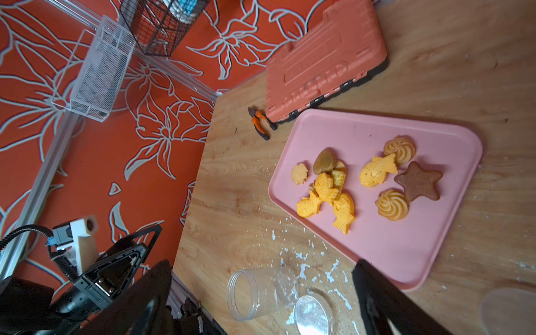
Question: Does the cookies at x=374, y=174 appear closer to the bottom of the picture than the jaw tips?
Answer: No.

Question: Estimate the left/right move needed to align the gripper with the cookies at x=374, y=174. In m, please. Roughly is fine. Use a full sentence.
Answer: The arm's lateral step to align the jaws with the cookies at x=374, y=174 is 0.17 m to the right.

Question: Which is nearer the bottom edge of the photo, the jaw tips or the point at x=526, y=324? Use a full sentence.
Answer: The point at x=526, y=324 is closer to the bottom edge than the jaw tips.

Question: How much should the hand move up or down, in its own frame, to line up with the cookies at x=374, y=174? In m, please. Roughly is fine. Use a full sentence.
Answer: For the arm to point straight at the cookies at x=374, y=174, its up/down shift in the gripper's own frame is 0.06 m down.

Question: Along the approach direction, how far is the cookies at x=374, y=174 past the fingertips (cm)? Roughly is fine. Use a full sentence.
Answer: The axial distance from the jaws to the cookies at x=374, y=174 is 20 cm.

